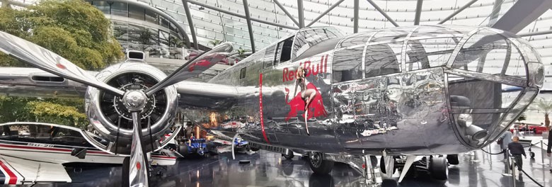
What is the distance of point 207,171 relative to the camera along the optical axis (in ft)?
32.8

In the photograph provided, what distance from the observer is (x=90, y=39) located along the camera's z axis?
15.6m

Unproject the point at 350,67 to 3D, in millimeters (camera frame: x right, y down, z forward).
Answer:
(1026, -355, 4270)

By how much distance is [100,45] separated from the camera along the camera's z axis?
1616 centimetres

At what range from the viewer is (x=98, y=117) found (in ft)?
17.9

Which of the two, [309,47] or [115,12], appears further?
[115,12]

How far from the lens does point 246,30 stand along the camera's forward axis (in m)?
43.3

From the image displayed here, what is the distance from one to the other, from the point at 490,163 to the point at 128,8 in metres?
31.9

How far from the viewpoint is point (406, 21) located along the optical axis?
3797 cm

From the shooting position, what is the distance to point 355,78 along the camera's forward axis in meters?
4.18

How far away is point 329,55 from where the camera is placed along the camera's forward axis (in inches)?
184

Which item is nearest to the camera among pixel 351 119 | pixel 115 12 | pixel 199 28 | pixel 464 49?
pixel 464 49

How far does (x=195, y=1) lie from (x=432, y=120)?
29988 millimetres

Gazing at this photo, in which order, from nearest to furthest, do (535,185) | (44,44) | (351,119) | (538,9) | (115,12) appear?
(351,119) → (535,185) → (538,9) → (44,44) → (115,12)

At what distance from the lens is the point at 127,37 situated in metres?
22.9

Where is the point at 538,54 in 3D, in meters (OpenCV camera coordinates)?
(2.99, -0.44, 3.55)

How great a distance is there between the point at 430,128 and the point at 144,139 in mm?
4733

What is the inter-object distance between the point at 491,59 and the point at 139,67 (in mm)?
5603

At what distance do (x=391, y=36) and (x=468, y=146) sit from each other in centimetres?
164

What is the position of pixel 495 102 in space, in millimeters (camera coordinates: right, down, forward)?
(2451, 99, 3477)

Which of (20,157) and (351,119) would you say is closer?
(351,119)

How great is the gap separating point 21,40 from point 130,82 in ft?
5.67
